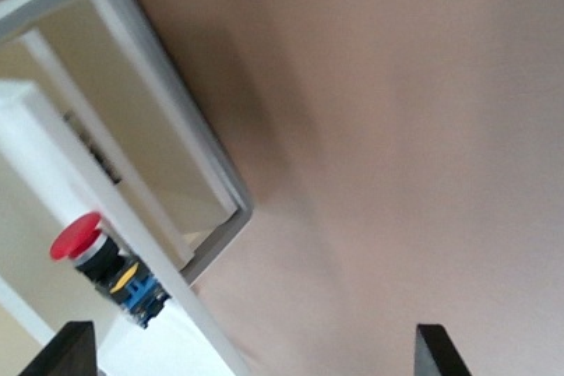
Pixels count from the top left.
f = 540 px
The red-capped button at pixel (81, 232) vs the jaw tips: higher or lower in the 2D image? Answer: Higher
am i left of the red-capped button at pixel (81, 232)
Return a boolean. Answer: False
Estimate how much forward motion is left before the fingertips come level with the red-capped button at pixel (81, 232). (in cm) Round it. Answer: 18cm
